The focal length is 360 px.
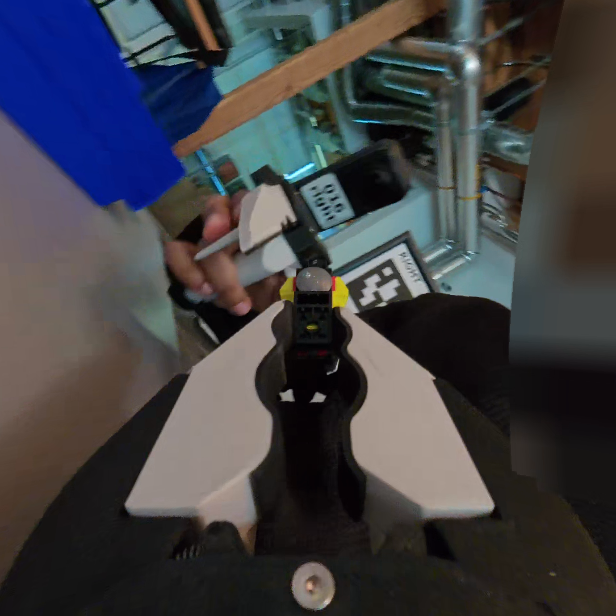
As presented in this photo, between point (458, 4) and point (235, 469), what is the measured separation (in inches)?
121.97

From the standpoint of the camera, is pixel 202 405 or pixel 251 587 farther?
pixel 202 405

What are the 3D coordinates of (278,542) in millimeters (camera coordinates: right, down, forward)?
(-18, 147, 211)

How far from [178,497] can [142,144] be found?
1.306ft

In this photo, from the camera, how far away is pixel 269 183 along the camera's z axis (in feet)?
0.699

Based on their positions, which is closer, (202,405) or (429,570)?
(429,570)

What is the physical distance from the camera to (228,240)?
20.3 cm

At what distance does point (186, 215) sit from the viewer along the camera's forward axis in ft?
15.107

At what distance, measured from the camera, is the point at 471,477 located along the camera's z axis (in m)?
0.065

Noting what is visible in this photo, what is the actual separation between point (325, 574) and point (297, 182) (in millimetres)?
289

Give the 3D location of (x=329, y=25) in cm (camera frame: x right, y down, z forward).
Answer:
(22.1, -277.3, 386.1)

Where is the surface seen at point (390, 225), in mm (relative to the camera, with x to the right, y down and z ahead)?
(769, -740, 3396)

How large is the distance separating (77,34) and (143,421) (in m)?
0.353

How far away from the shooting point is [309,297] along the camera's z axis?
156 millimetres

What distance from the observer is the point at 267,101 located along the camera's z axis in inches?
105.30

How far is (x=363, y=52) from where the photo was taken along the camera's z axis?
2.736m

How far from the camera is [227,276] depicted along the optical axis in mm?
257

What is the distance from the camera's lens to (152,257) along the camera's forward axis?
0.502 meters

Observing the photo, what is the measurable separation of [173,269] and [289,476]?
0.175 m
